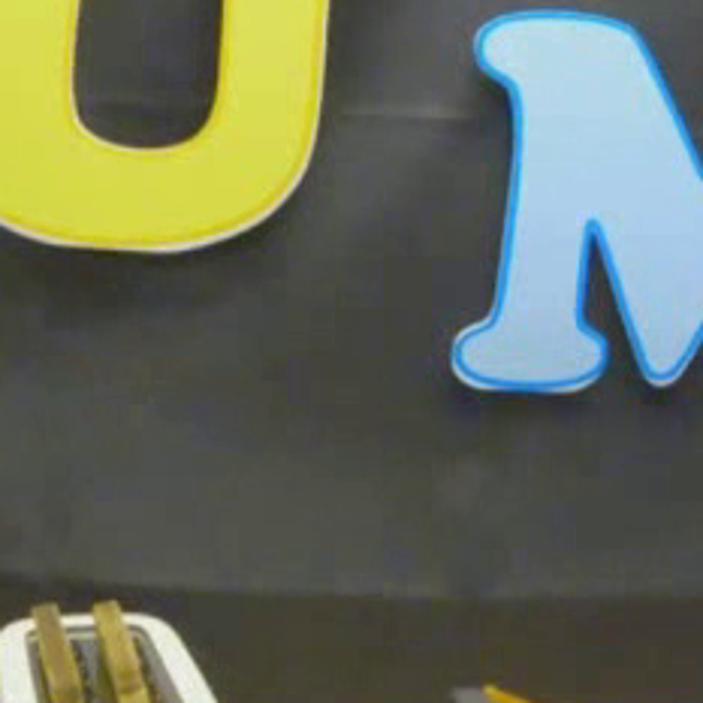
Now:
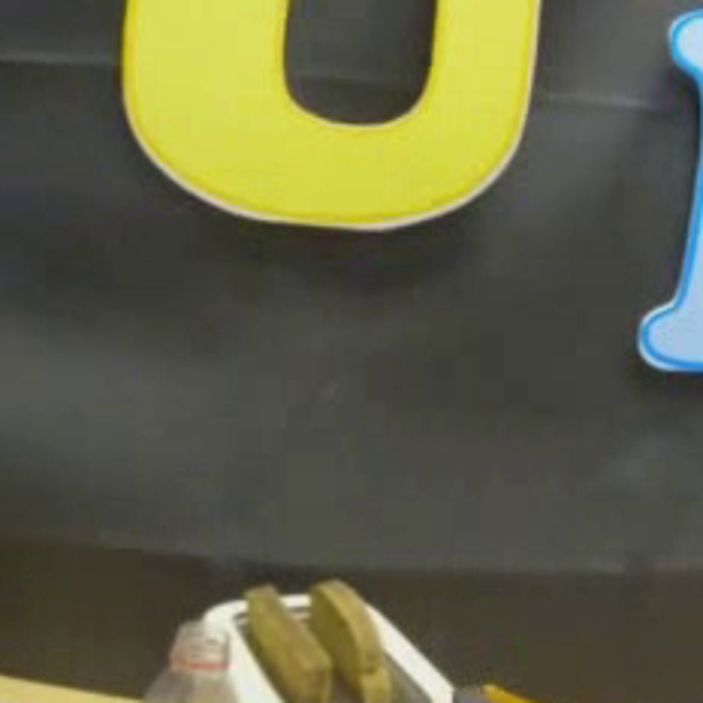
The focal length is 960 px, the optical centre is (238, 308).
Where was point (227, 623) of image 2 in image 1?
[19, 639]
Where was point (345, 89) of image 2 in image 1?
[136, 112]
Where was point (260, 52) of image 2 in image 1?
[51, 79]
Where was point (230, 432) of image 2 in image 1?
[39, 453]
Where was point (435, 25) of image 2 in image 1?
[221, 44]
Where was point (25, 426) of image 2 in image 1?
out of view
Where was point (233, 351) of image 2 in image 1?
[38, 373]
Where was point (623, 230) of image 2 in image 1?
[436, 246]
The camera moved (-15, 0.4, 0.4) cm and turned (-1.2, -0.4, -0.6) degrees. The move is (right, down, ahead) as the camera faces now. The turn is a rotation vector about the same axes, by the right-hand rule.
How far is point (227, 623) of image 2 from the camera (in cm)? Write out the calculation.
In image 1: (19, 639)
Lens distortion: too large to triangulate
Estimated depth: about 67.2 cm
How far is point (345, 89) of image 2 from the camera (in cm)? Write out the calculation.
In image 1: (136, 112)
Lens distortion: too large to triangulate
Estimated depth: about 70.2 cm
